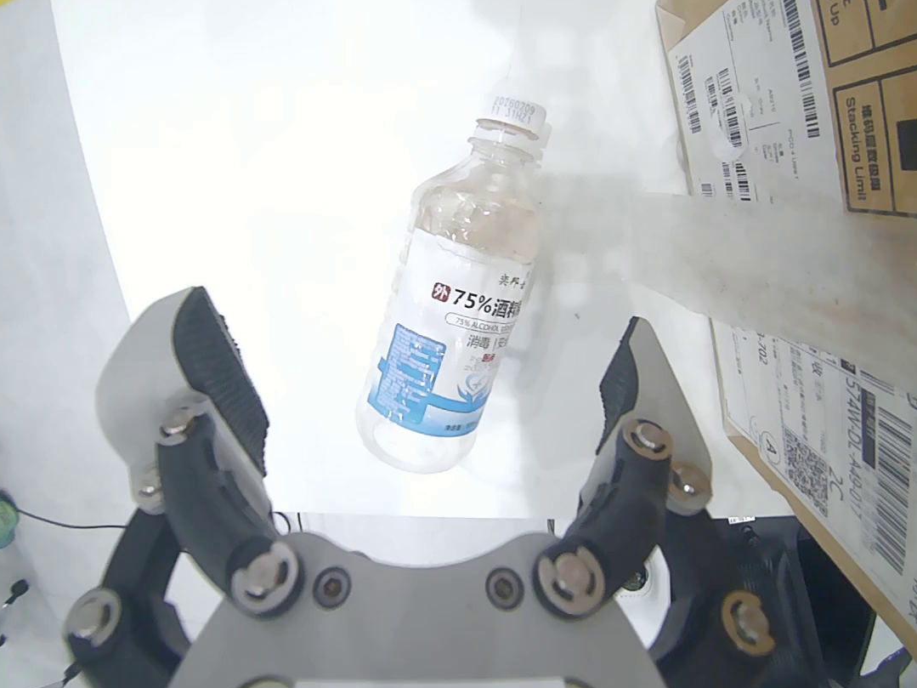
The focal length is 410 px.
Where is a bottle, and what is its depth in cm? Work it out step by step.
Pixel: (461, 283)
Opposite edges: (410, 471), (510, 97)
Span in pixels = sqrt((510 - 410)**2 + (471 - 97)**2) = 387 px
True span ~ 17.3 cm
Distance = focal length * true span / span in pixels = 410 * 17.3 / 387 = 18.3 cm
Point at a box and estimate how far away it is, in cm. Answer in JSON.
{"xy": [821, 31], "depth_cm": 9.3}
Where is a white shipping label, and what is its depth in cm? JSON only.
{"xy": [832, 427], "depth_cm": 12.9}
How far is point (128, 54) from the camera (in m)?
0.231
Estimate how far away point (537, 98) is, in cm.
20.3
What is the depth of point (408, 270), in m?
0.180
